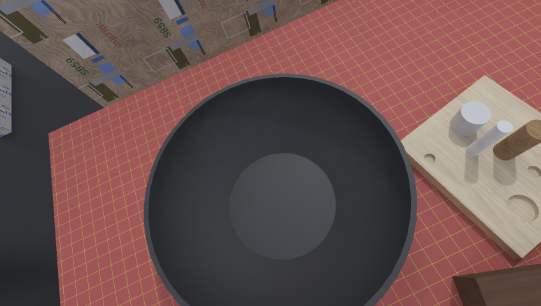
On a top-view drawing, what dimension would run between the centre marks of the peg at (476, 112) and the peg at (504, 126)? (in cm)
approx. 3.4 cm
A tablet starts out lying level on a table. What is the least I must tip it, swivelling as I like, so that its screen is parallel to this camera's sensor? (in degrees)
approx. 24°
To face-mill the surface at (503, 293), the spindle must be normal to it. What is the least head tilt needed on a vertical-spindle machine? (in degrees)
approx. 0°
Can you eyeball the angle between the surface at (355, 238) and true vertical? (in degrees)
approx. 47°
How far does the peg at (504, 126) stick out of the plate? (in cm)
approx. 6.0 cm
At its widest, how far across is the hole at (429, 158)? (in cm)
approx. 1.2 cm
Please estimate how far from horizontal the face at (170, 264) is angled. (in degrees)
approx. 73°
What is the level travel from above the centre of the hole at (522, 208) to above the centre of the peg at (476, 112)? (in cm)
approx. 10.3 cm
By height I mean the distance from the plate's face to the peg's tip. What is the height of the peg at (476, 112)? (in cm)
approx. 2.9 cm
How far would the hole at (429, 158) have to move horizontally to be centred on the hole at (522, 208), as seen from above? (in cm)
approx. 9.6 cm
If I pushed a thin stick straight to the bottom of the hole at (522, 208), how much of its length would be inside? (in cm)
approx. 0.5 cm
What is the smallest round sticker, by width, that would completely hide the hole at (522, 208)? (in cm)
approx. 2.8 cm
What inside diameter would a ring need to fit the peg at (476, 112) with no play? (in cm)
approx. 2.9 cm
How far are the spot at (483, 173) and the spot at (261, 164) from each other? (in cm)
approx. 25.1 cm
